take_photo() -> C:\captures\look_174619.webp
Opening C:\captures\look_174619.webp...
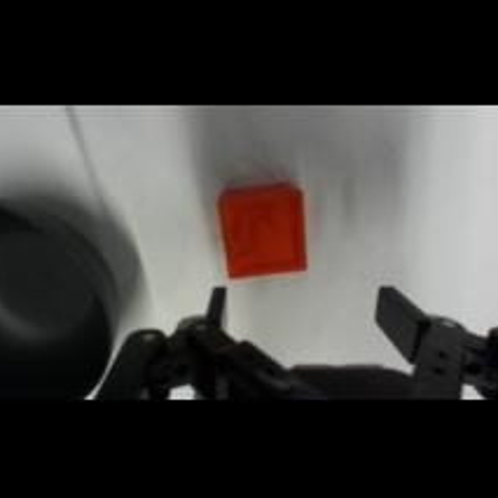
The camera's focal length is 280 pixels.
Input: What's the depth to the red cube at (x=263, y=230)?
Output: 7 inches
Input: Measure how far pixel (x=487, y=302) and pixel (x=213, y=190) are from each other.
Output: 10 inches
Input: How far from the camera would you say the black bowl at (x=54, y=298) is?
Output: 10 inches
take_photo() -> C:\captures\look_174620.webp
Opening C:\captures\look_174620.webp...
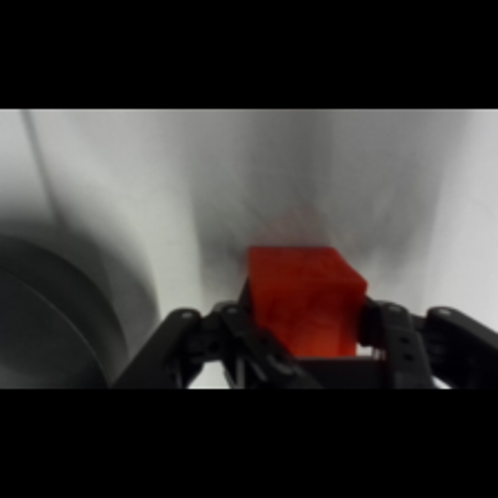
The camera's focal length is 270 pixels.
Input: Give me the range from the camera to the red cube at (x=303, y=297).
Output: 5 inches
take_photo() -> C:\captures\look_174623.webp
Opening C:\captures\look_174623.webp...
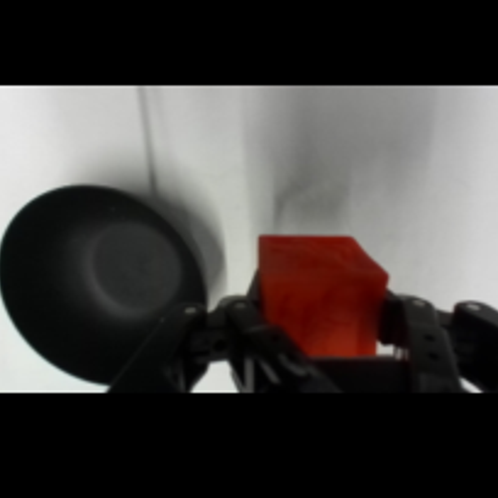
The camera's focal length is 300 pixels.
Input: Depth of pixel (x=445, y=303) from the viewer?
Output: 11 inches
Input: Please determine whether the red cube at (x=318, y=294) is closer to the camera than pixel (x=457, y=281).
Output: yep
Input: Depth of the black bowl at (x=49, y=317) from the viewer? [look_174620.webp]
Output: 7 inches
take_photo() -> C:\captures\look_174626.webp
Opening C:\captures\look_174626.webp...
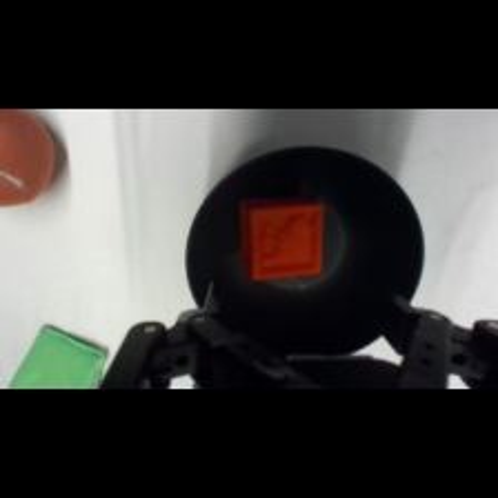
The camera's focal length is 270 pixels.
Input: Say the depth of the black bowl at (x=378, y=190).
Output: 7 inches
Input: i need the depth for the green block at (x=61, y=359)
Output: 12 inches
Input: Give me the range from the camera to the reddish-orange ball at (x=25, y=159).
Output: 8 inches
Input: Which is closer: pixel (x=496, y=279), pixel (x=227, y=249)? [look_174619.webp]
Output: pixel (x=227, y=249)
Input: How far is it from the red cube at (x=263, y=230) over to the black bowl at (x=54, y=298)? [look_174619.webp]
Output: 8 inches
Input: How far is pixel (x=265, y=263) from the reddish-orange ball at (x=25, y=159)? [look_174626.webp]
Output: 8 inches
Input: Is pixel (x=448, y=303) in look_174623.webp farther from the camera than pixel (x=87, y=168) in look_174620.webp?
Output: yep
